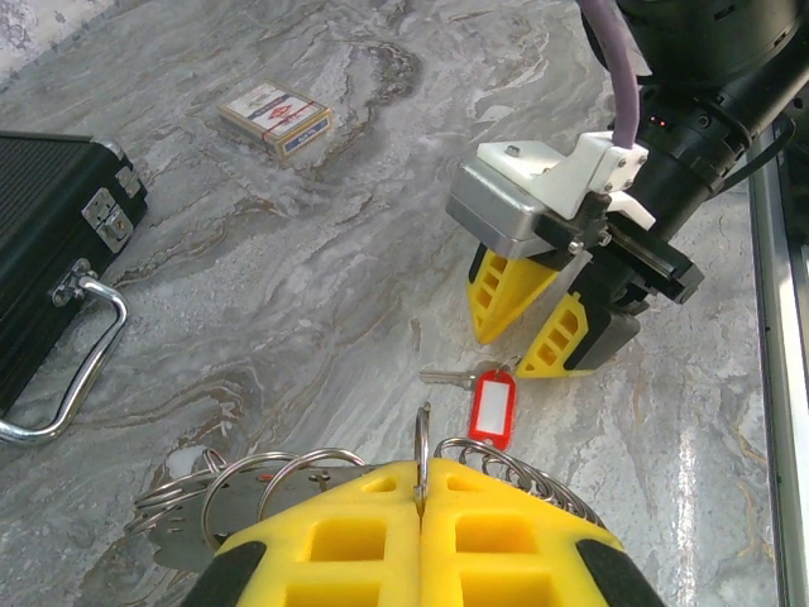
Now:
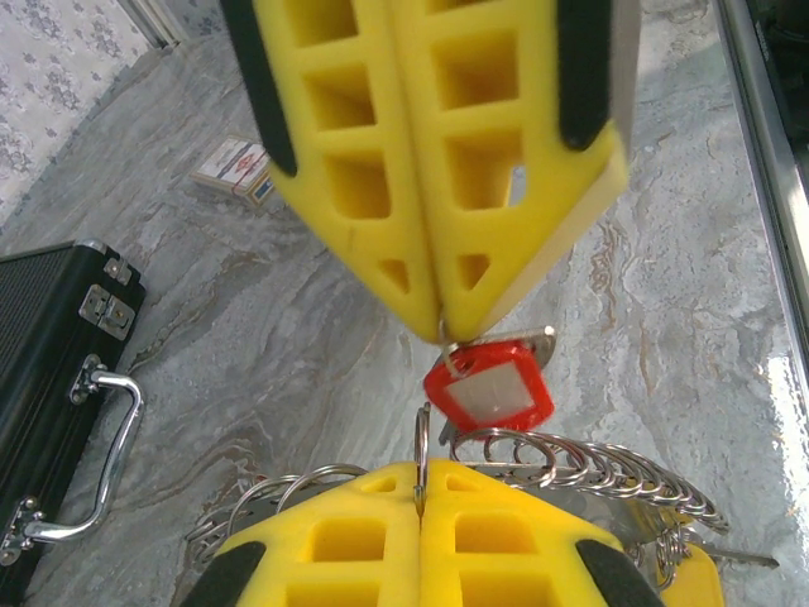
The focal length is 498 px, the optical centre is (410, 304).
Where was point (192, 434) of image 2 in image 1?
[177, 365]
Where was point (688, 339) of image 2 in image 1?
[678, 386]
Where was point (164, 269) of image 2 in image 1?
[170, 194]
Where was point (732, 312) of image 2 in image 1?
[719, 373]
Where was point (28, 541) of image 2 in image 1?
out of view
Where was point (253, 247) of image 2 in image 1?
[272, 197]
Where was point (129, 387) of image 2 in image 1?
[116, 303]
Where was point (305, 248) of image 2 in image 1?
[327, 212]
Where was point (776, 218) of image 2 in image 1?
[762, 301]
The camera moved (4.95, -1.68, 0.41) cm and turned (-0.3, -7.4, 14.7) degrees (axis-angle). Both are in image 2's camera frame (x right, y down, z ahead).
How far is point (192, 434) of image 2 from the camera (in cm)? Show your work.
Match in image 1: (177, 365)
Lens distortion: small
Corrected for the turn = (177, 365) rotated by (0.3, 7.4, -14.7) degrees = (272, 406)
Disparity in x = 272 - 192 = 80 px
Pixels from centre = 272 - 410 = -138 px
Depth = (focal length * move right - pixels from centre * move ahead) / disparity = (498 * 4.95 - (-138) * 0.41) / 80 = (2465.1 - (-56.58)) / 80 = 2521.68 / 80 = 31.5 cm
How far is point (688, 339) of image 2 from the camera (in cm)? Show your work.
Match in image 1: (678, 386)
Lens distortion: small
Corrected for the turn = (678, 386) rotated by (0.3, 7.4, -14.7) degrees = (780, 305)
Disparity in x = 780 - 688 = 92 px
Pixels from centre = 780 - 410 = 370 px
Depth = (focal length * move right - pixels from centre * move ahead) / disparity = (498 * 4.95 - 370 * 0.41) / 92 = (2465.1 - 151.7) / 92 = 2313.4 / 92 = 25.1 cm
